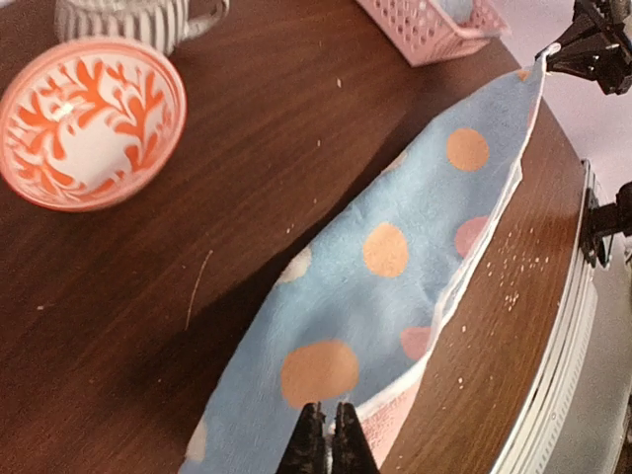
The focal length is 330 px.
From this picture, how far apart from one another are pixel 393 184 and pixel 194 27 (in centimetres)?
20.9

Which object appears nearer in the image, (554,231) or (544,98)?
(554,231)

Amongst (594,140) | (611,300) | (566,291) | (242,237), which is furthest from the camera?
(594,140)

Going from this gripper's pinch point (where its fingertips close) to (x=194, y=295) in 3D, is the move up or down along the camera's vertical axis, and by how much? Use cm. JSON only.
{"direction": "up", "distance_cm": 2.2}

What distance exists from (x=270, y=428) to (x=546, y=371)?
38.1cm

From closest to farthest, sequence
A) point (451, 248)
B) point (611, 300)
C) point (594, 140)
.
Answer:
point (451, 248) < point (611, 300) < point (594, 140)

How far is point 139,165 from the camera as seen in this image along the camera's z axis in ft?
0.58

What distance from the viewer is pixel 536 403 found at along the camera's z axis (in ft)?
1.10

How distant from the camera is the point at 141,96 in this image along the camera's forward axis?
180mm

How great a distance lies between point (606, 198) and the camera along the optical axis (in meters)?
0.62

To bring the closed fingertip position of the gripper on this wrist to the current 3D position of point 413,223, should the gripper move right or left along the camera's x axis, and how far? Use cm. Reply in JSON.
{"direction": "right", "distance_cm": 7.3}

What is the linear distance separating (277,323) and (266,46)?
244mm

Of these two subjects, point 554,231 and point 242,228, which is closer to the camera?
point 242,228

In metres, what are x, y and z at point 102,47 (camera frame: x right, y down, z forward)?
(-0.138, -0.124, 0.149)

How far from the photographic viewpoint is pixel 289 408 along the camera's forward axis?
18.2 centimetres

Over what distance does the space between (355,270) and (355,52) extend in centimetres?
24.1

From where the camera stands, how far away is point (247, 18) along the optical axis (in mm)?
267

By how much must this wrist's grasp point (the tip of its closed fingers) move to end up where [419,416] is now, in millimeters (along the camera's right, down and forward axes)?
(81, 93, 161)

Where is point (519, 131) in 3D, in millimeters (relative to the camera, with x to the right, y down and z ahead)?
(180, -106, 258)

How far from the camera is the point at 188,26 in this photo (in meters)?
0.20

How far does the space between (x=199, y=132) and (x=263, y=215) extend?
0.08m

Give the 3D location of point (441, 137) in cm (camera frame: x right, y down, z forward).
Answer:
(11.5, -10.7, 30.1)

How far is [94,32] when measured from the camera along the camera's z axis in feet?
0.46

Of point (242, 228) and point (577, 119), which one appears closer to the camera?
point (242, 228)

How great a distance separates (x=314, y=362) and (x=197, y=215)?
124 millimetres

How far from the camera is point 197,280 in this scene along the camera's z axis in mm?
203

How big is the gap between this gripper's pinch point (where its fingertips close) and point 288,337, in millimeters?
117
